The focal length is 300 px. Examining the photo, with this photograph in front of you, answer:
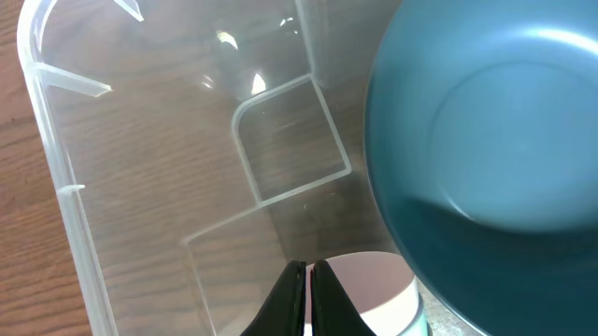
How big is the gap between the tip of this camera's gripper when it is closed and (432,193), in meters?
0.102

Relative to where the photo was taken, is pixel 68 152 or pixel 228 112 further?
pixel 68 152

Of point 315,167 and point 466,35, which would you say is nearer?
point 466,35

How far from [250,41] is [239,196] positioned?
4.64 inches

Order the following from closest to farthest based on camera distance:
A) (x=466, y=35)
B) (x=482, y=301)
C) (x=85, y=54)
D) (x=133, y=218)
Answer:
(x=482, y=301) < (x=466, y=35) < (x=133, y=218) < (x=85, y=54)

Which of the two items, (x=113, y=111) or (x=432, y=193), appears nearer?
(x=432, y=193)

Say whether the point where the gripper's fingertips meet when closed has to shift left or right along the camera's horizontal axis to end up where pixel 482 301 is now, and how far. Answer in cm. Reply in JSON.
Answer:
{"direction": "right", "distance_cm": 7.9}

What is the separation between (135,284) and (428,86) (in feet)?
0.821

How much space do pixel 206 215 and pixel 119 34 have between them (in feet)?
0.567

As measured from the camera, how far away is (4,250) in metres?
0.261

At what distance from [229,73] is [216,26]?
4.1 centimetres

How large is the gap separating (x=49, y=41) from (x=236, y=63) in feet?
0.597

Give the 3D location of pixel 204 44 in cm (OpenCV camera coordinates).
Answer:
(-7.7, -9.8, 23.8)

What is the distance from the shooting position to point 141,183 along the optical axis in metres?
0.240

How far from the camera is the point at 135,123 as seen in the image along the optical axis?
24.5 cm

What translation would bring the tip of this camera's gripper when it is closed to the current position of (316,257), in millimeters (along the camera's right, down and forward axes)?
(11, 28, 115)

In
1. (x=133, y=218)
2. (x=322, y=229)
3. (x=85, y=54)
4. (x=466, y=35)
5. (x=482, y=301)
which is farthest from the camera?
(x=85, y=54)

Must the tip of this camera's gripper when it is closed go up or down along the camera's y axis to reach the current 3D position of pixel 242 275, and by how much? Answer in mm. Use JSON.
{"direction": "down", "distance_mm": 44}

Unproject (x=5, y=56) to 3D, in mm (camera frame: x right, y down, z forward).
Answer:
(-272, -103, 276)

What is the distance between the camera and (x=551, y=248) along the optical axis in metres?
0.154

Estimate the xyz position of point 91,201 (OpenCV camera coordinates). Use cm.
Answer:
(-17.4, 2.7, 24.8)

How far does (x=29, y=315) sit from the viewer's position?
25.1 centimetres

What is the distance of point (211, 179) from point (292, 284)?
6.59 inches

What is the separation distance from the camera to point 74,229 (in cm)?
24.9

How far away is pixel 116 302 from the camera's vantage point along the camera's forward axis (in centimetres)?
23.7

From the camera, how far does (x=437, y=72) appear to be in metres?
0.162

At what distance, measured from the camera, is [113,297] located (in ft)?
0.779
